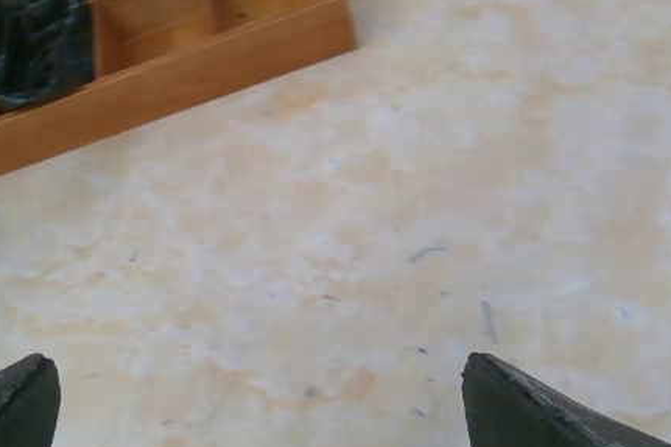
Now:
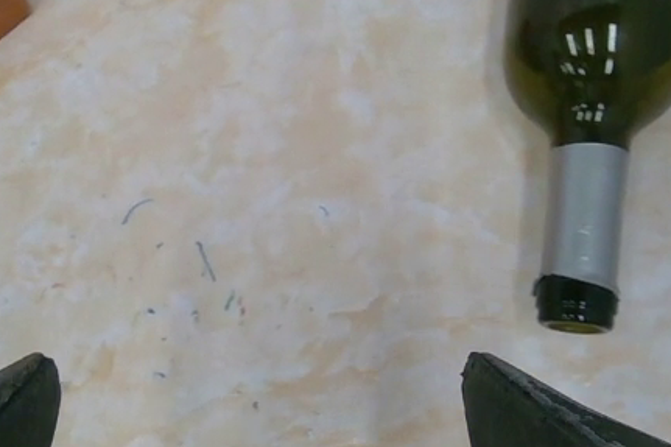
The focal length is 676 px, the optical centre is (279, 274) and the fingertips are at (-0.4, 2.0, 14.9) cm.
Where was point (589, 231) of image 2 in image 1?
out of view
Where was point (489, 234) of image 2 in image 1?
out of view
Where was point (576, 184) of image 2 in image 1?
out of view
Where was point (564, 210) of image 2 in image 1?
out of view
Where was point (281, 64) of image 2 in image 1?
[604, 167]
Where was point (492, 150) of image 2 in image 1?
out of view
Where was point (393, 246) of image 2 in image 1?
out of view
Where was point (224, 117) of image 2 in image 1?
[536, 197]
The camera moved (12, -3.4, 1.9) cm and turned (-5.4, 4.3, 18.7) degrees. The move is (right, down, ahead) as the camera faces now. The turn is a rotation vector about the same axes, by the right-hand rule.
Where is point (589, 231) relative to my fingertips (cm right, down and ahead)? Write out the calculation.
Match in image 1: out of view, so can't triangulate
Estimated depth: about 24.6 cm
Right of the camera = (x - centre x) * depth / focal length = (589 - 279) * 24.6 / 676 = 11.3 cm
Down from the camera = (y - centre y) * depth / focal length = (231 - 274) * 24.6 / 676 = -1.6 cm
From the fingertips = (right, down, depth) - fingertips = (11.3, -1.6, 24.6) - (-0.4, 2.0, 14.9) = (11.7, -3.6, 9.7) cm
Between the fingers? no
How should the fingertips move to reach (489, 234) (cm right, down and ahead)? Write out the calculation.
Match in image 1: out of view, so can't triangulate
Estimated depth: about 30.7 cm
Right of the camera = (x - centre x) * depth / focal length = (489 - 279) * 30.7 / 676 = 9.5 cm
Down from the camera = (y - centre y) * depth / focal length = (234 - 274) * 30.7 / 676 = -1.8 cm
From the fingertips = (right, down, depth) - fingertips = (9.5, -1.8, 30.7) - (-0.4, 2.0, 14.9) = (9.9, -3.8, 15.8) cm
Between the fingers? no
